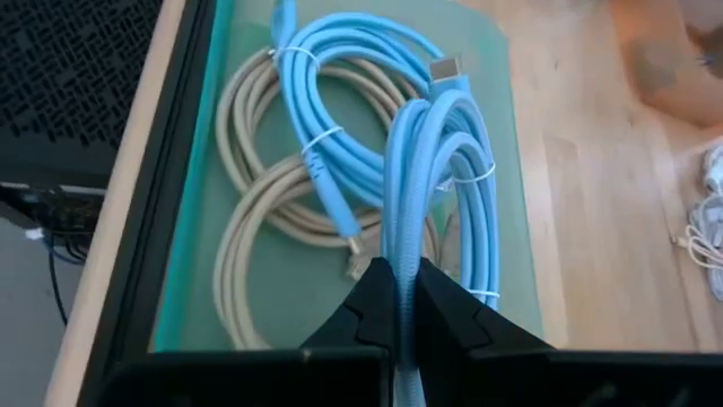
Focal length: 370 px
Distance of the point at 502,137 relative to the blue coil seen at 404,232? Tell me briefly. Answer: Around 28.3 cm.
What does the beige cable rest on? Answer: The beige cable rests on a translucent green surface.
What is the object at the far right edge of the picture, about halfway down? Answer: A bundled white cable
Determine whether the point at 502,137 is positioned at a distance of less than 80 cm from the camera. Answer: yes
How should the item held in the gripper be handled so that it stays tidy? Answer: Keep it coiled and avoid sharp bends
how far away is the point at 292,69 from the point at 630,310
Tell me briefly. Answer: Roughly 39.5 cm.
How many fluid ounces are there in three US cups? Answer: There are 24 US fluid ounces in three US cups.
